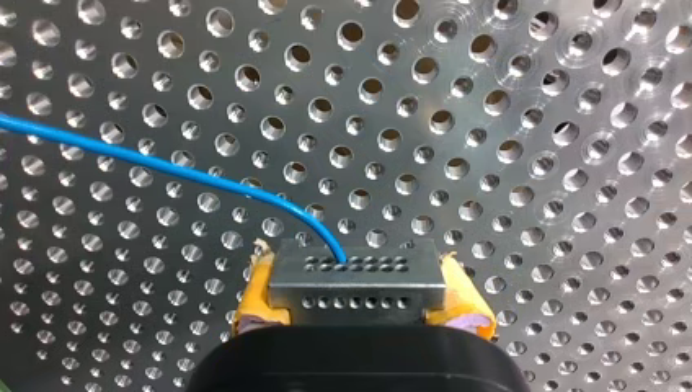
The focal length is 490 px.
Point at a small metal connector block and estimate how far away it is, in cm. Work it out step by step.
Location: (376, 289)
Endpoints: (269, 284), (442, 282)
Size in pixels = √((442 − 269)² + (284 − 282)²) = 173 px
True size ≈ 3.9 cm
Depth = focal length × true size / size in pixels = 490 × 3.9 / 173 = 11.0 cm
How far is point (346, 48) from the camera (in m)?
0.170
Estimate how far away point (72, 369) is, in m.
0.263
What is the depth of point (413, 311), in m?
0.113
